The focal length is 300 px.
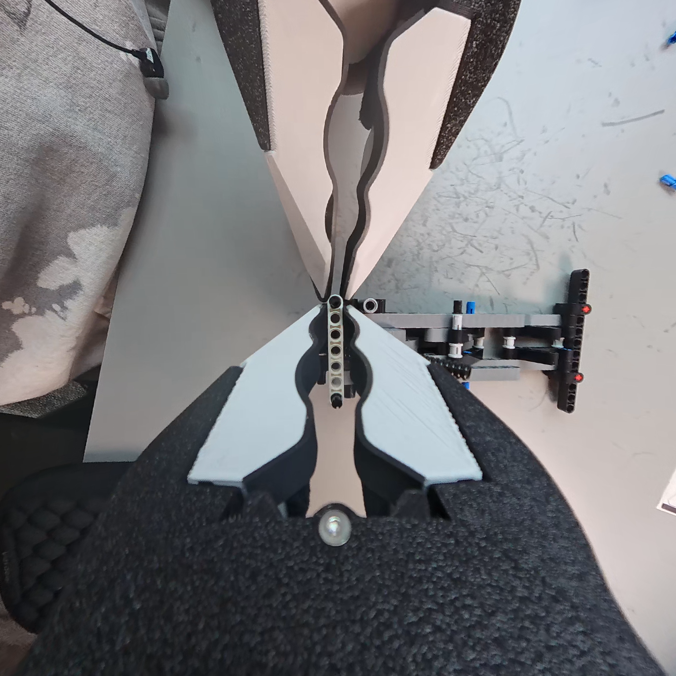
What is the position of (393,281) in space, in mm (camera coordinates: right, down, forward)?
(40, -40, 211)

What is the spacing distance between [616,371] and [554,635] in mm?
262

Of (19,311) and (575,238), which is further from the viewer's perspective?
(575,238)

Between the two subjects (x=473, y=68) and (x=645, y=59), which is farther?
(x=645, y=59)

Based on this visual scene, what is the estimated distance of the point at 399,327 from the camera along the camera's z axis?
0.167m

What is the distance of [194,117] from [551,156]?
24.3 cm

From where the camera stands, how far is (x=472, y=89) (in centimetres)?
10.0

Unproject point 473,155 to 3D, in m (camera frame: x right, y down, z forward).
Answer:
(0.093, -0.126, 0.203)

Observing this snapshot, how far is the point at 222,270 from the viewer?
205mm

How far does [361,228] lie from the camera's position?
124 mm

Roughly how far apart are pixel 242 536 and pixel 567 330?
240 mm

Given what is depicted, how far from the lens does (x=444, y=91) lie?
99mm

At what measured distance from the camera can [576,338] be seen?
0.208m

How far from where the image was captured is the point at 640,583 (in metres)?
0.249

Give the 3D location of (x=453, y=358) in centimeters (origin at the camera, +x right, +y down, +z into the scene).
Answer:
(6.7, 1.2, 17.1)

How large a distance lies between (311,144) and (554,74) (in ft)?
0.699

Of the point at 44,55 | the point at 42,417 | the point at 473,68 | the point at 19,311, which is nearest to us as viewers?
the point at 473,68

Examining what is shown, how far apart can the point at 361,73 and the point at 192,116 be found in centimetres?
12.8

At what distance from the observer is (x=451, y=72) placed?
97mm

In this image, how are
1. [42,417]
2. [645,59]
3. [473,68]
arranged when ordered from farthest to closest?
[42,417] > [645,59] > [473,68]

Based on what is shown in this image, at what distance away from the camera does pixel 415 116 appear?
0.102m

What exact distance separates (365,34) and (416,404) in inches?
5.19

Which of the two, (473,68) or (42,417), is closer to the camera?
(473,68)
